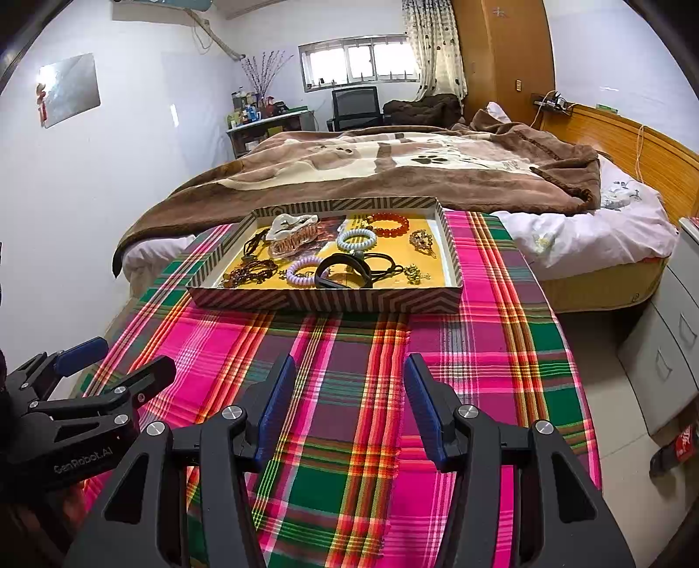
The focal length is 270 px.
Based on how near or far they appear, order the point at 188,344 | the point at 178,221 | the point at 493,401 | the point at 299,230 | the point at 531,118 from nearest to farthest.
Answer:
the point at 493,401
the point at 188,344
the point at 299,230
the point at 178,221
the point at 531,118

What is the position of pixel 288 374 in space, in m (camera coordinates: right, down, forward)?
(-0.025, 0.034, 0.108)

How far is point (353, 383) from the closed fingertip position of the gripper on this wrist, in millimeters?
96

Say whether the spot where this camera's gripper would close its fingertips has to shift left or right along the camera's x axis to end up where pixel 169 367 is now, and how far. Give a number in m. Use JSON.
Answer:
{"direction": "left", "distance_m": 0.109}

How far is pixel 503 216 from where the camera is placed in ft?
1.637

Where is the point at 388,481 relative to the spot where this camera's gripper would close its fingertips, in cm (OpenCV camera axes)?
(2.7, 9.2, 2.1)

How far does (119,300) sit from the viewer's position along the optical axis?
1.103 metres

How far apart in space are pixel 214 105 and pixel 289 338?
2.493 m

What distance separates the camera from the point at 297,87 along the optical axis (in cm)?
204.2

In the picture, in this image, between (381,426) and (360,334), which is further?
(360,334)

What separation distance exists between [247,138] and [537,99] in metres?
2.517

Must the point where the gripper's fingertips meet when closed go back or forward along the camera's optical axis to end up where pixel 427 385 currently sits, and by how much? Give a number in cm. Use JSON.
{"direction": "back", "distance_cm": 3.5}

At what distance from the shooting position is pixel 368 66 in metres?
1.931

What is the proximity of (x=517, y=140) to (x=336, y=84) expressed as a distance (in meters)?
1.857

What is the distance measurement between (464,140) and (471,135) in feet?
0.761

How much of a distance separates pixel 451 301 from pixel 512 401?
0.113m

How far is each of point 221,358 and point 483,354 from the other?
0.256m

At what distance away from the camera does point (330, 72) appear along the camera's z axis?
6.514ft

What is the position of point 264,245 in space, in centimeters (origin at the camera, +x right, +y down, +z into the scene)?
(-13.4, -7.7, 41.4)

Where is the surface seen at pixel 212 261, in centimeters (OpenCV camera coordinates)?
(-19.6, -4.8, 35.6)

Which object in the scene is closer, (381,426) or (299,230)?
(381,426)

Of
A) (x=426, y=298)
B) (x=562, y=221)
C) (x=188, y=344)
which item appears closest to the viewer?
(x=426, y=298)

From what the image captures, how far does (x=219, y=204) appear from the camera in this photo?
697 millimetres

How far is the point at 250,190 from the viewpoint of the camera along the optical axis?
2.518 feet

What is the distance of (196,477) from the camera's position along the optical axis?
0.505ft

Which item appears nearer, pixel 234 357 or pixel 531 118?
pixel 234 357

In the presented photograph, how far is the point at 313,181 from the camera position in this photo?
77.5 cm
